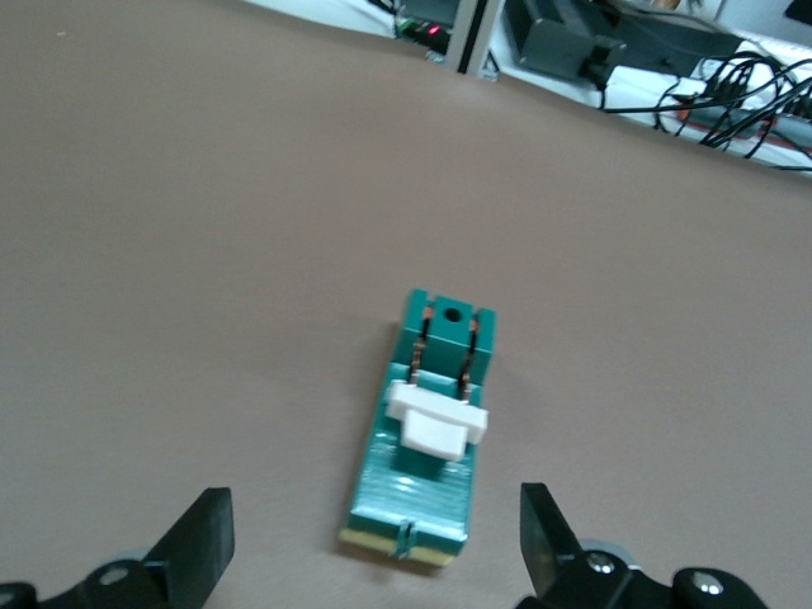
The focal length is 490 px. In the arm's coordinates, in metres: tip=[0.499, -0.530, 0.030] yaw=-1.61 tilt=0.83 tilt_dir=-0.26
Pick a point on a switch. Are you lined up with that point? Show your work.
Switch: at (424, 433)
Going straight down, the gripper lands at: (375, 503)
Error right in the image ≈ 0.014 m
Error up in the image ≈ 0.022 m
Image right, in the arm's axes = (cos(yaw), sin(yaw)) = (cos(-1.61), sin(-1.61)) = (-0.039, -0.999)
Image up, in the arm's axes = (-sin(yaw), cos(yaw)) = (0.999, -0.039)
Move = error right · image right + error up · image up = 0.014 · (-0.039, -0.999) + 0.022 · (0.999, -0.039) = (0.021, -0.015) m
Goal = tip + move = (0.499, -0.530) + (0.021, -0.015) = (0.520, -0.545) m
Length of the move = √(0.021² + (-0.015)²) = 0.026 m
Lined up (within 0.02 m)? 0.026 ≥ 0.02, so no
